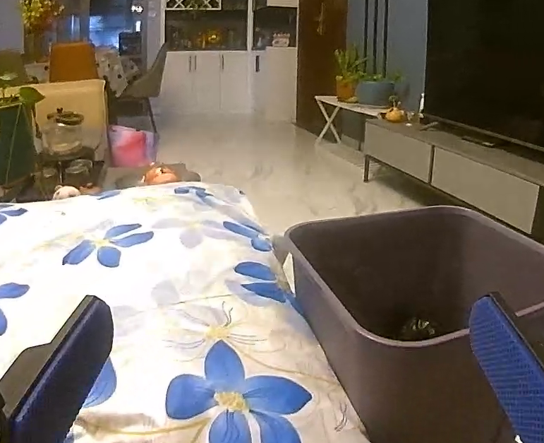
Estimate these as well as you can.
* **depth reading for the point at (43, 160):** 4 feet
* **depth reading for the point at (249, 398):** 1 foot
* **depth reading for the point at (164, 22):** 15 feet
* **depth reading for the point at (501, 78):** 6 feet
